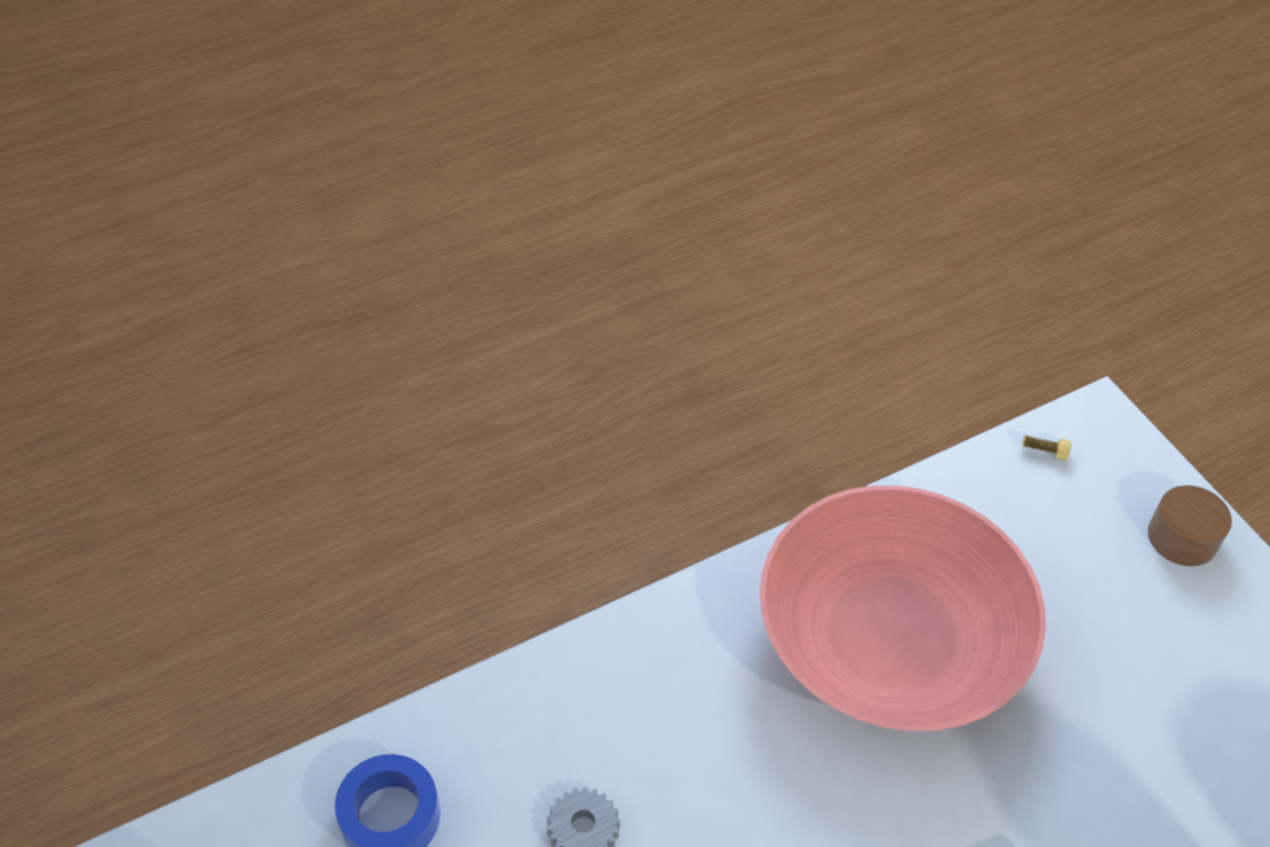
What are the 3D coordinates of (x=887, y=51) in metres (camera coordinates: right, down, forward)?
(0.356, -0.526, 2.095)

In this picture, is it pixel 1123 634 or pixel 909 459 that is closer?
pixel 1123 634

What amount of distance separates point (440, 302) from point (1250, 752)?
119.9cm

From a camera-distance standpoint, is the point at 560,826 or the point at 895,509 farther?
the point at 895,509

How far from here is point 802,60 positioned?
2079 millimetres

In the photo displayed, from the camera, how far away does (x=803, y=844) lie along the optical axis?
741 millimetres

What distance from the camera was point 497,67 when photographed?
6.761 feet

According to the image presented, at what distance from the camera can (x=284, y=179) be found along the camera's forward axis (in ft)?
6.290

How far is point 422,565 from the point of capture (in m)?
1.557

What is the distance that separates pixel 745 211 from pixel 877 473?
0.431 m

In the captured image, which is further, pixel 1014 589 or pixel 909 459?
pixel 909 459

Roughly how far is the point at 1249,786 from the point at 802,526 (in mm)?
265

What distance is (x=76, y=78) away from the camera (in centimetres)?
203.5

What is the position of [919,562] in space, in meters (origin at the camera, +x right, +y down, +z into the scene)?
(0.160, 0.078, 0.836)

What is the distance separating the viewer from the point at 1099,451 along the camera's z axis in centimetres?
89.6

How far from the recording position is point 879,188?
6.300ft

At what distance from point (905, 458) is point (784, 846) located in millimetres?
955

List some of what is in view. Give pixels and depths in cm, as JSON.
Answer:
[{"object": "gear", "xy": [578, 809], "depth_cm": 74.1}]
